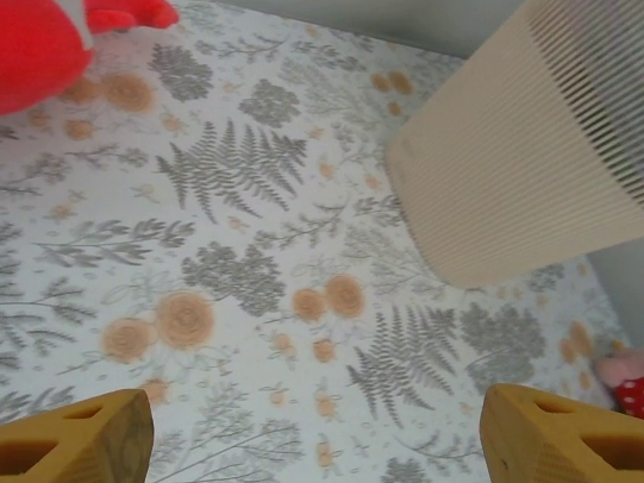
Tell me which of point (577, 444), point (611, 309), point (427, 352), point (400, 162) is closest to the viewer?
point (577, 444)

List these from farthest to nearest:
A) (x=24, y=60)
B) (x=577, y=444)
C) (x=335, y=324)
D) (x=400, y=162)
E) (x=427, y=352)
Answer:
1. (x=400, y=162)
2. (x=427, y=352)
3. (x=335, y=324)
4. (x=24, y=60)
5. (x=577, y=444)

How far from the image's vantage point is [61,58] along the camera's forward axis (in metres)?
0.275

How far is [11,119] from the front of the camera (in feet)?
1.038

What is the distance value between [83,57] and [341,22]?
44.0 cm

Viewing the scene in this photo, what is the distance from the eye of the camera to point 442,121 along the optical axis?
0.439 meters

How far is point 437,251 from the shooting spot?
475 millimetres

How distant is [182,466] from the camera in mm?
292

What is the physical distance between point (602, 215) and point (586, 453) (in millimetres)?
355

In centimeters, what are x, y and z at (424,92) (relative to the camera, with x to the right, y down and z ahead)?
(13.8, -20.2, 63.5)

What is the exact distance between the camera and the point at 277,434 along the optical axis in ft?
1.099

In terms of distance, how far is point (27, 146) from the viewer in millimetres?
316

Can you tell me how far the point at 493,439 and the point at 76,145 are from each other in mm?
343

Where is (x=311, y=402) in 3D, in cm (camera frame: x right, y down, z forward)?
(-0.8, 12.3, 36.0)

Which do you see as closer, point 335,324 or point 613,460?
point 613,460

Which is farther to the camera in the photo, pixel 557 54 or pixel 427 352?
pixel 427 352

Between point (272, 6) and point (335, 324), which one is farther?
point (272, 6)

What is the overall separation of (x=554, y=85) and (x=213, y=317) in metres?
0.299

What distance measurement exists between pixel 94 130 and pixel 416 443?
0.362 m

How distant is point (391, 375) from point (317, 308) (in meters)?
0.089

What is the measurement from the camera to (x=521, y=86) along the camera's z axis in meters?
0.363

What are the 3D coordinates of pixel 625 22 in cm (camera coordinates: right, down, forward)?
(19.3, -14.0, 30.0)

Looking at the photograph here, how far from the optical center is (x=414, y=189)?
0.477m
